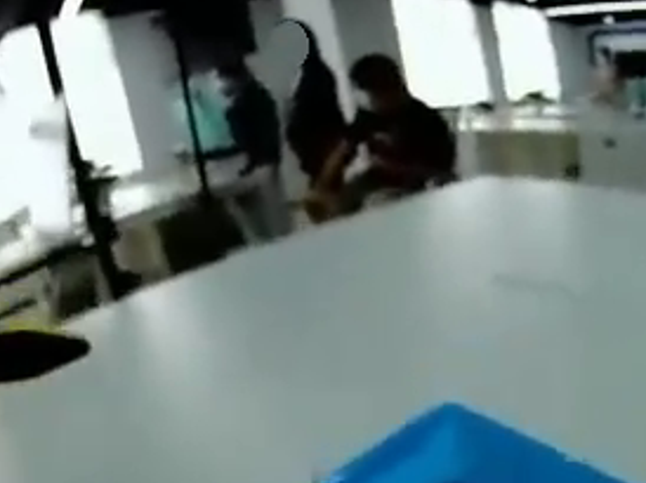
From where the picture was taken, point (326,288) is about 62.3 centimetres away.
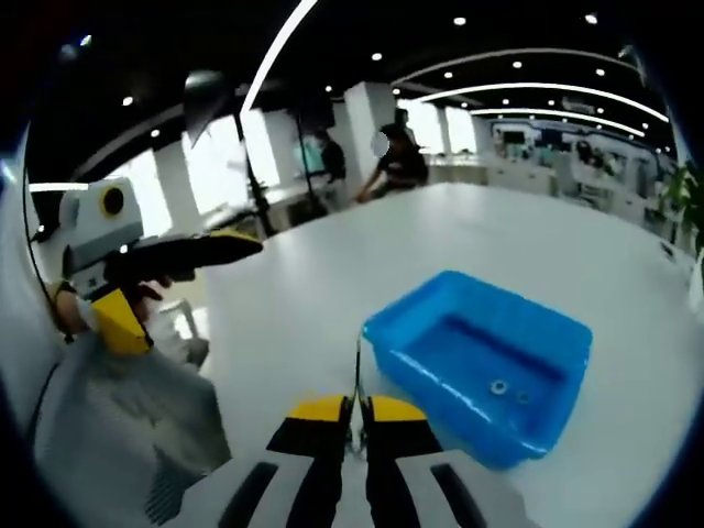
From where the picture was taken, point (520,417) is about 12.3 centimetres away.
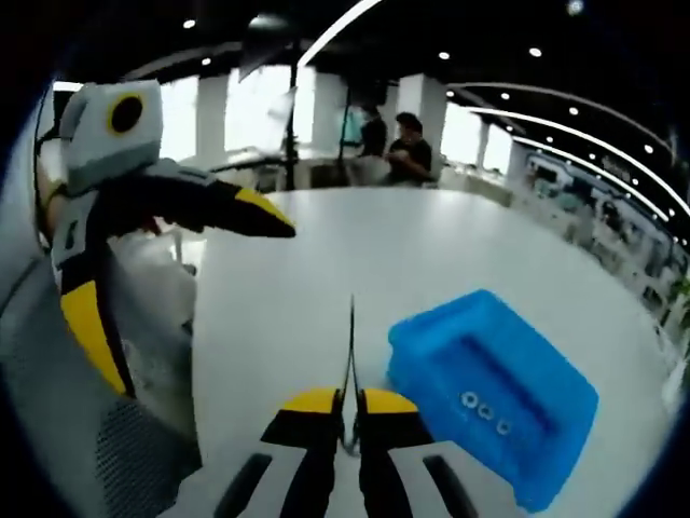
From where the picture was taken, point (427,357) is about 18.8 centimetres away.
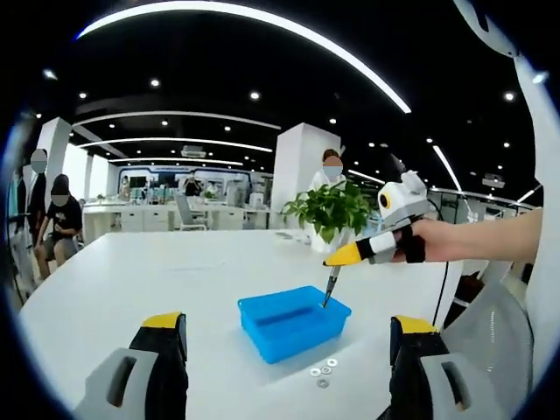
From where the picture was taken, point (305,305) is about 37.0 centimetres away.
